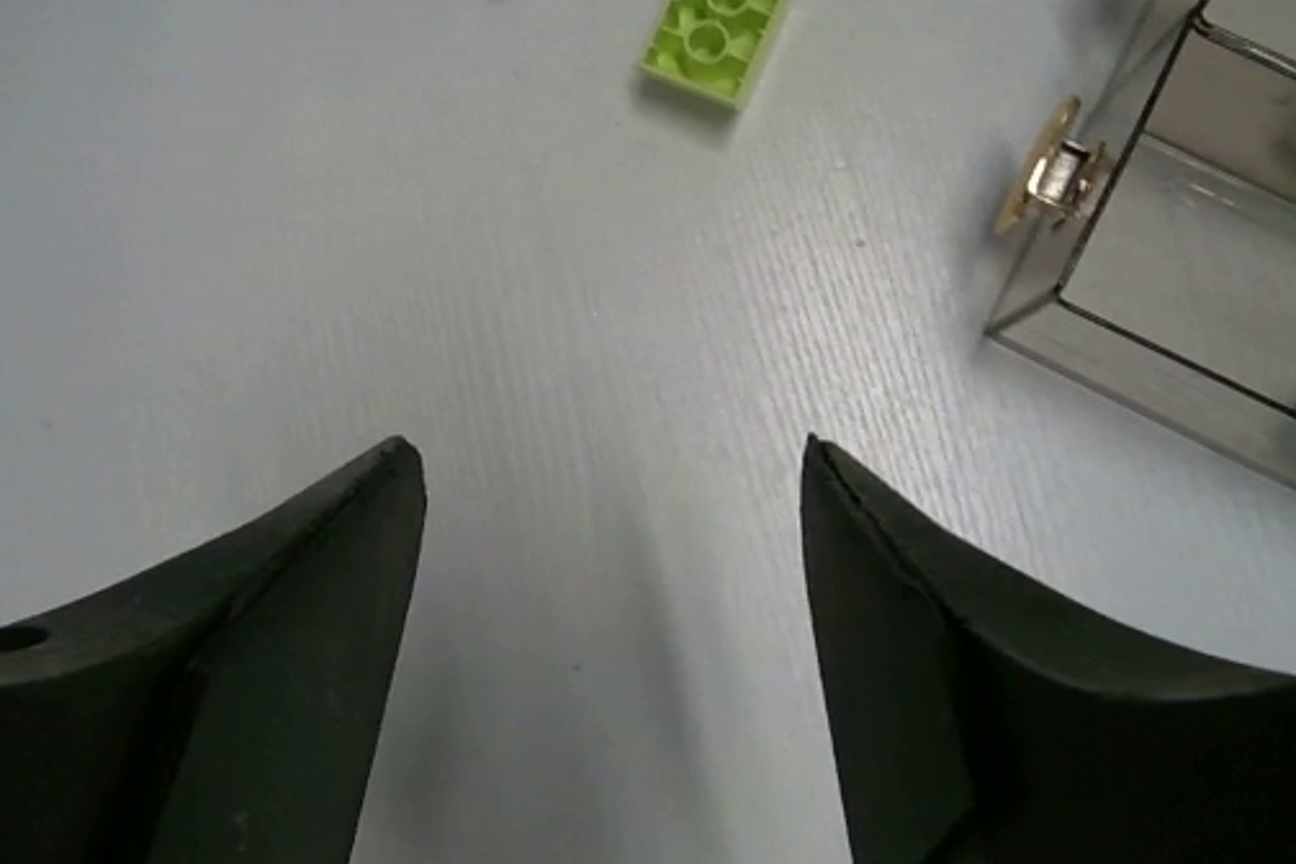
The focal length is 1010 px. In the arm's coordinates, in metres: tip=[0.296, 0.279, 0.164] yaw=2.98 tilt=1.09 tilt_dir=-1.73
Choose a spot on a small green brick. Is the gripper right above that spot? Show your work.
Small green brick: at (723, 14)
Going straight down, the gripper lands at: (641, 509)
Error right in the picture ≈ 0.023 m
Error up in the picture ≈ 0.143 m
Picture right, in the arm's axes = (cos(yaw), sin(yaw)) = (cos(2.98), sin(2.98)) = (-0.987, 0.161)
Picture up, in the arm's axes = (-sin(yaw), cos(yaw)) = (-0.161, -0.987)
Move = error right × picture right + error up × picture up = 0.023 × (-0.987, 0.161) + 0.143 × (-0.161, -0.987) = (-0.046, -0.137) m
Goal = tip + move = (0.296, 0.279) + (-0.046, -0.137) = (0.250, 0.142) m
Distance to move = √((-0.046)² + (-0.137)²) = 0.145 m
Lined up (within 0.02 m)? 0.145 ≥ 0.02, so no
